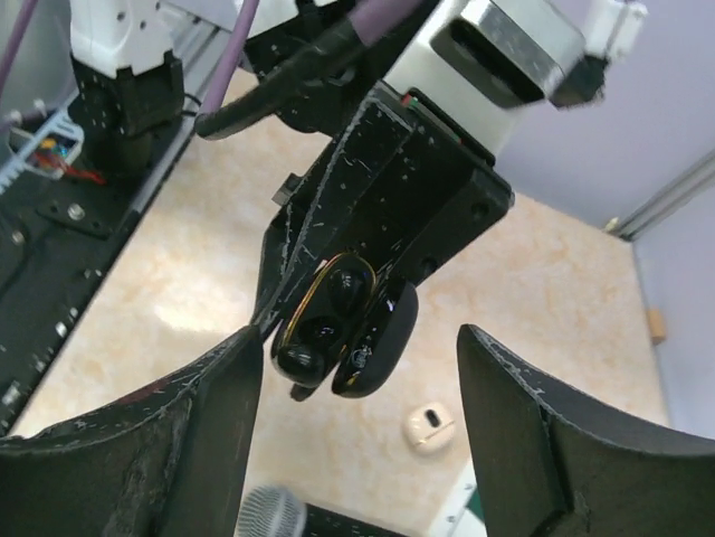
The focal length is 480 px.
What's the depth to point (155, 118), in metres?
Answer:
approximately 0.455 m
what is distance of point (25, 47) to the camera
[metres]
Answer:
approximately 0.570 m
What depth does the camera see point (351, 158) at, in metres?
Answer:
approximately 0.192 m
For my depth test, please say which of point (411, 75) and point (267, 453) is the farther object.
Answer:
point (267, 453)
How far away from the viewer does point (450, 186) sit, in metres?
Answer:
approximately 0.201 m
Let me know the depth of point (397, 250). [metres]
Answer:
approximately 0.211 m
